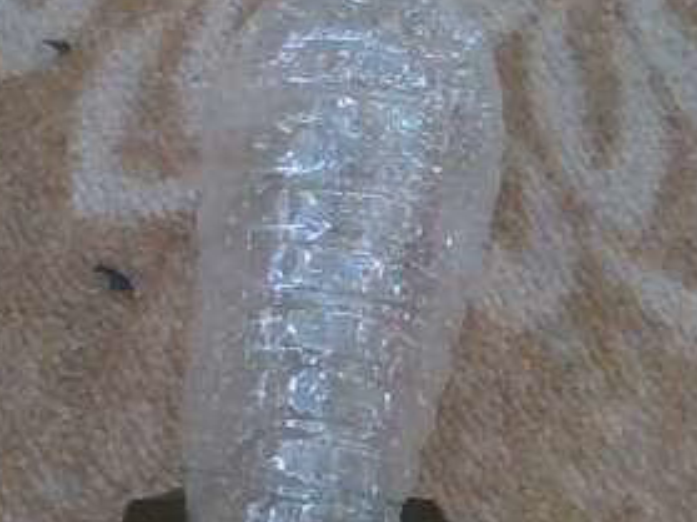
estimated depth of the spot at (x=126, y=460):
209 millimeters
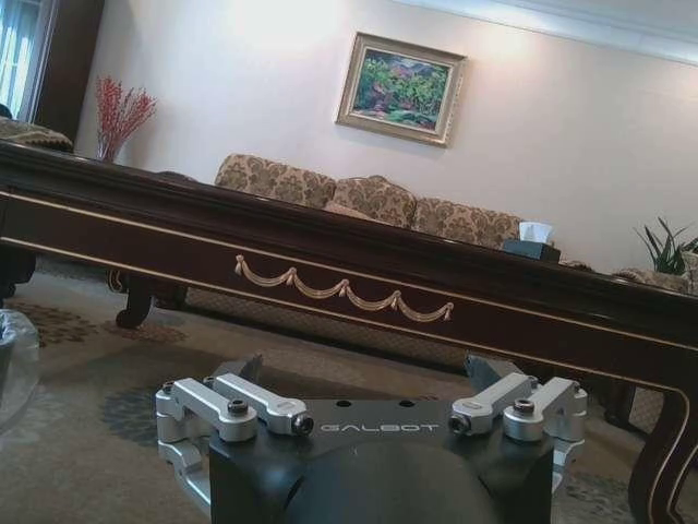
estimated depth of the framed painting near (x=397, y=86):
3041 millimeters
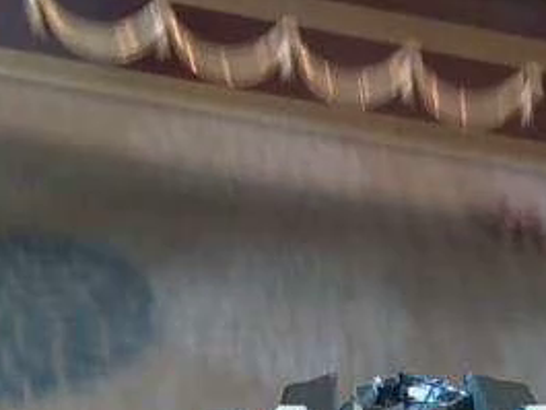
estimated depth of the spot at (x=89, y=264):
1076 millimeters
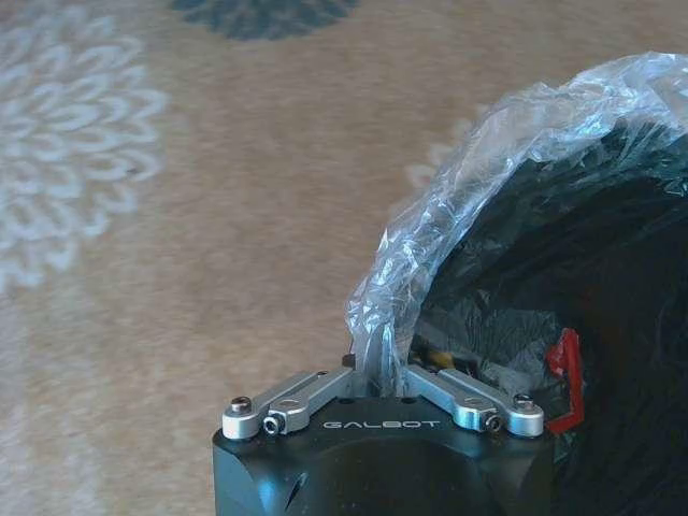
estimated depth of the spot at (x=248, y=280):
506 millimeters
